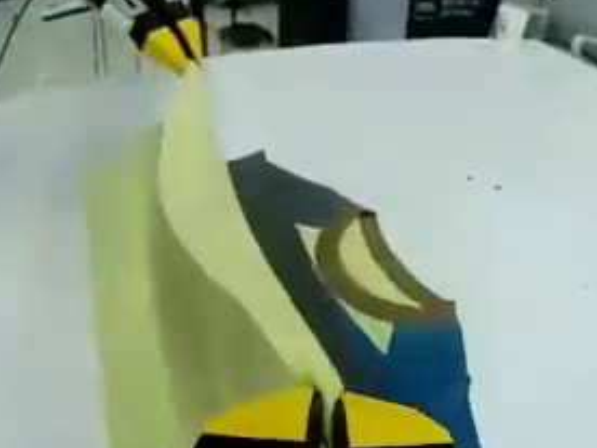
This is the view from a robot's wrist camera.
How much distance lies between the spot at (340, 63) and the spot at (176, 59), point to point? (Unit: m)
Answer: 0.438 m
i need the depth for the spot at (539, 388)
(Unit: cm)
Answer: 26.6 cm
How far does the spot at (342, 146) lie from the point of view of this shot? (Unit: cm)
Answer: 51.4 cm
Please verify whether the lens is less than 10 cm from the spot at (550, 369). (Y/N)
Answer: N
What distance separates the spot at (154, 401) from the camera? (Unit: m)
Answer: 0.259 m
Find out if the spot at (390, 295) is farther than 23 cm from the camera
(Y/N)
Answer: Y
